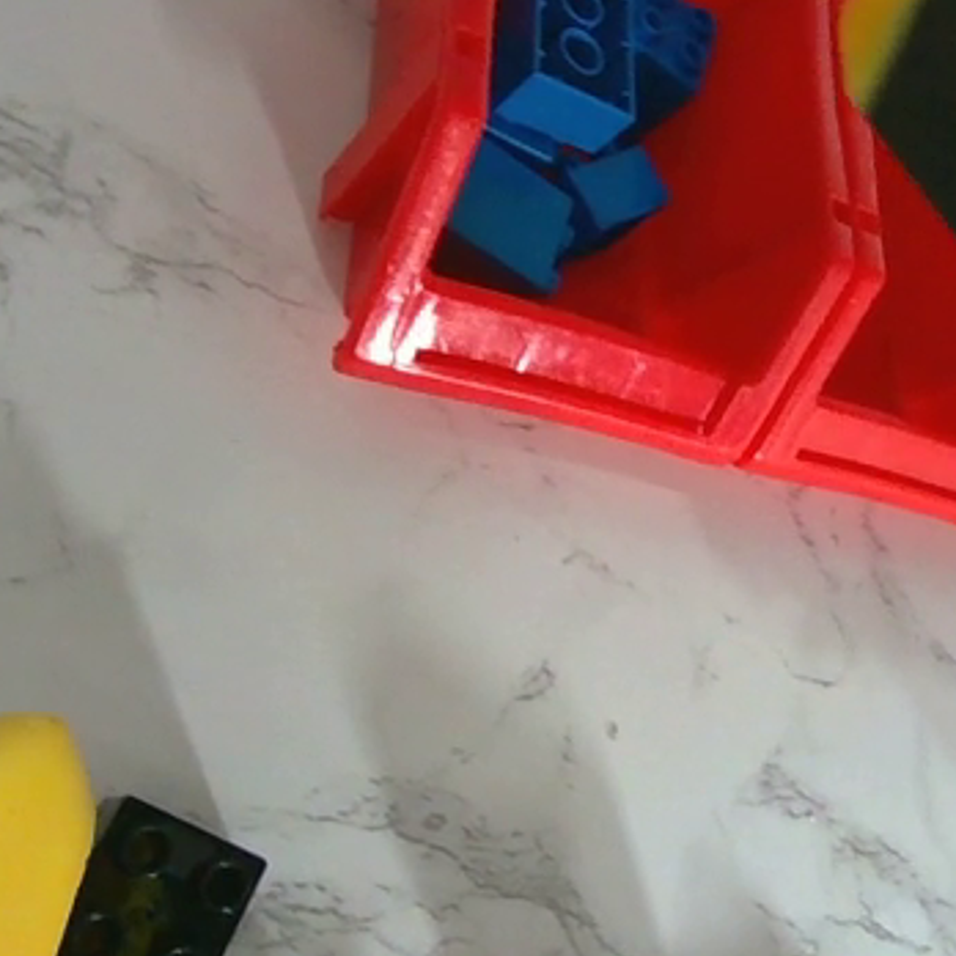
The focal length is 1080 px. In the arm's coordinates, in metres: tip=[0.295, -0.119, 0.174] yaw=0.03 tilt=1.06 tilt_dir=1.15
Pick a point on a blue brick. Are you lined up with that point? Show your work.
Blue brick: at (567, 61)
Spot straight below the gripper: (165, 825)
Gap right in the picture ≈ 0.058 m
Gap up in the picture ≈ 0.185 m
Picture right, in the arm's axes = (cos(yaw), sin(yaw)) = (cos(0.03), sin(0.03)) = (1.000, 0.030)
Picture up, in the arm's axes = (-sin(yaw), cos(yaw)) = (-0.030, 1.000)
Move = gap right × picture right + gap up × picture up = 0.058 × (1.000, 0.030) + 0.185 × (-0.030, 1.000) = (0.052, 0.187) m
New position = tip + move = (0.295, -0.119) + (0.052, 0.187) = (0.347, 0.068) m
Distance to move = √(0.052² + 0.187²) = 0.194 m
Lined up (within 0.02 m)? 0.194 ≥ 0.02, so no
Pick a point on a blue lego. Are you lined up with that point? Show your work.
Blue lego: at (512, 215)
Spot straight below the gripper: (165, 825)
Gap right in the picture ≈ 0.058 m
Gap up in the picture ≈ 0.150 m
Picture right, in the arm's axes = (cos(yaw), sin(yaw)) = (cos(0.03), sin(0.03)) = (1.000, 0.030)
Picture up, in the arm's axes = (-sin(yaw), cos(yaw)) = (-0.030, 1.000)
Move = gap right × picture right + gap up × picture up = 0.058 × (1.000, 0.030) + 0.150 × (-0.030, 1.000) = (0.054, 0.152) m
New position = tip + move = (0.295, -0.119) + (0.054, 0.152) = (0.349, 0.033) m
Distance to move = √(0.054² + 0.152²) = 0.161 m
Lined up (within 0.02 m)? 0.161 ≥ 0.02, so no
